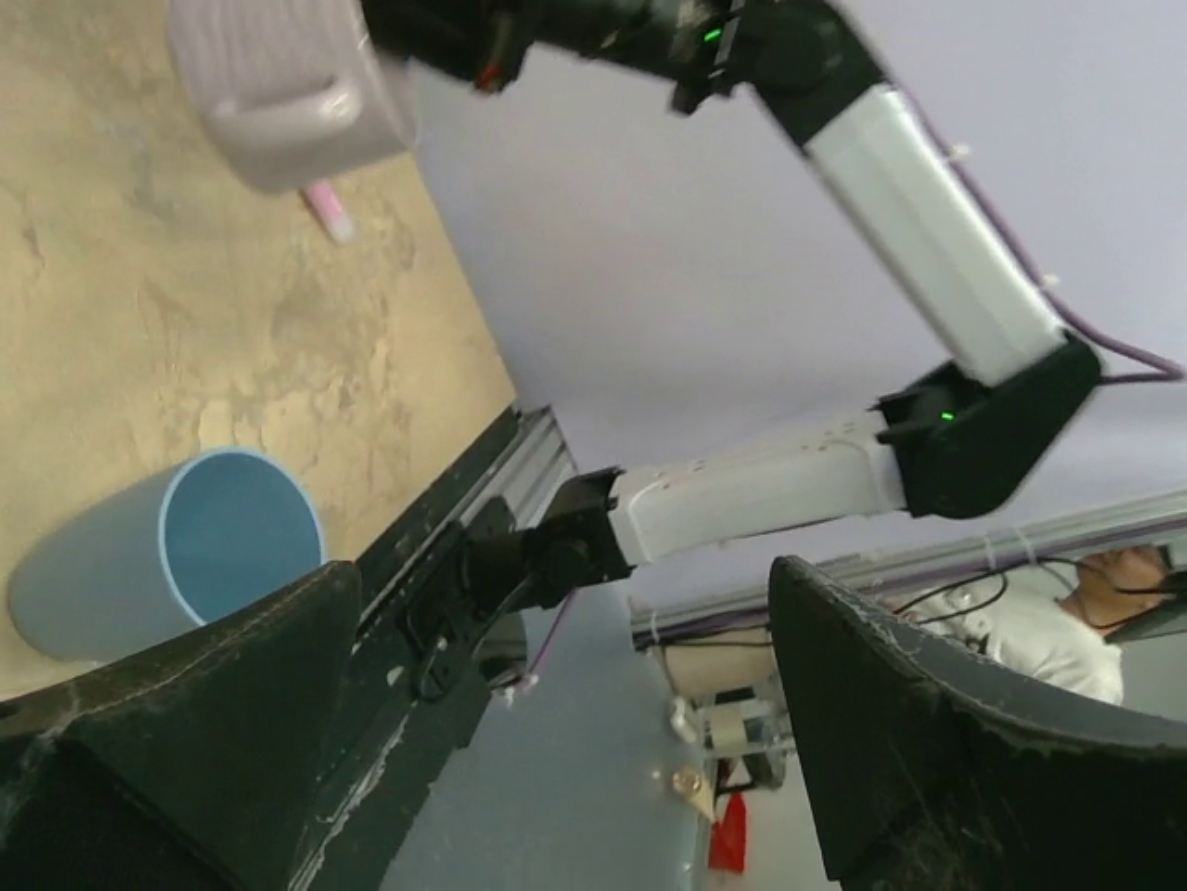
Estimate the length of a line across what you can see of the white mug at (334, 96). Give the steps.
Real size ~ 10.8 cm
Endpoints: (190, 96), (414, 96)
Size in the image = 414 - 190 = 224 px
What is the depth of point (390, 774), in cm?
44.7
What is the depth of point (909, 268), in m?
0.397
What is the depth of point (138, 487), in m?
0.267
